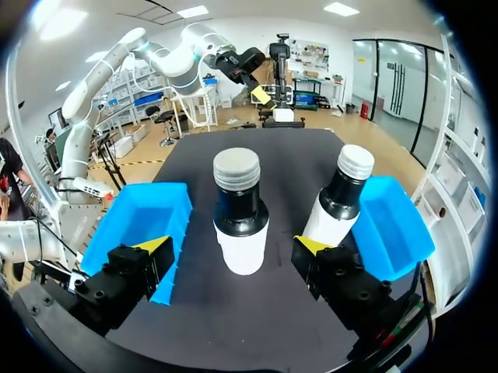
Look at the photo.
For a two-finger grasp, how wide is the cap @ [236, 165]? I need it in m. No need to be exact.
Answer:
About 0.04 m across.
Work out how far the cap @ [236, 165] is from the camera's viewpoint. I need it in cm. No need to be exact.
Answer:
Depth: 13 cm.
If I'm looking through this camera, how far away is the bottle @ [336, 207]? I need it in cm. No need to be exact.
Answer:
Estimated at 16 cm.
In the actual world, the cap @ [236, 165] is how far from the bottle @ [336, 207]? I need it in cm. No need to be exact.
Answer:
My estimate is 12 cm.
